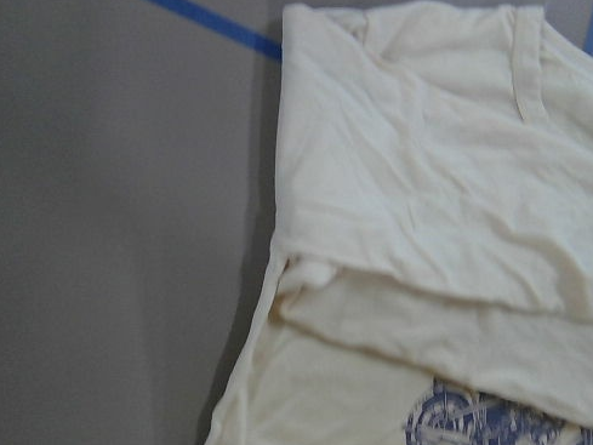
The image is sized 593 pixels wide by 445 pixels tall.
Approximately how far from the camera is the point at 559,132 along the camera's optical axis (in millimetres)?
394

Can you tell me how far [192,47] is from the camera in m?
0.324

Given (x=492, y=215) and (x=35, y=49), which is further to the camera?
(x=492, y=215)

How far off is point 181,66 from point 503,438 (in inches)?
12.24

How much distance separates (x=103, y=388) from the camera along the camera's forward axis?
0.300 m

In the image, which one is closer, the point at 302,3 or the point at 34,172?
the point at 34,172

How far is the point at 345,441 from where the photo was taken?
0.336 meters

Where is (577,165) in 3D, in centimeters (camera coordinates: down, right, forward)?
(-3.9, 19.5, 39.7)

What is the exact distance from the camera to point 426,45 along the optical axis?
14.43 inches

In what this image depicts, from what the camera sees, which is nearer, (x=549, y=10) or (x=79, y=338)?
(x=79, y=338)

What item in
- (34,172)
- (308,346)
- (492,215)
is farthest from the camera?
(492,215)

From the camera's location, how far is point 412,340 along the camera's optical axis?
35.5cm

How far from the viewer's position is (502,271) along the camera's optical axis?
370 mm

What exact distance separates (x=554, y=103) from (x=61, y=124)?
31.7cm

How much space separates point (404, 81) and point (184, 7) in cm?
14.0

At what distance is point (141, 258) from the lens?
31.0cm

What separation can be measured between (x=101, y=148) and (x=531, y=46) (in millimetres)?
289

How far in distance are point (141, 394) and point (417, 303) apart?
176 mm

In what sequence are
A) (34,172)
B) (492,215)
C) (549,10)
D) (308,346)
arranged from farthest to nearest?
1. (549,10)
2. (492,215)
3. (308,346)
4. (34,172)

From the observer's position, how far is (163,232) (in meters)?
0.314

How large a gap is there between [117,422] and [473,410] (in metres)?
0.223

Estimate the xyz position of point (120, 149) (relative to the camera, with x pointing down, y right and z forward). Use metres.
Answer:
(-0.040, -0.096, 0.310)

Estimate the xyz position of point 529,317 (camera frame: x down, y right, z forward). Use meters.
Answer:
(0.064, 0.157, 0.381)
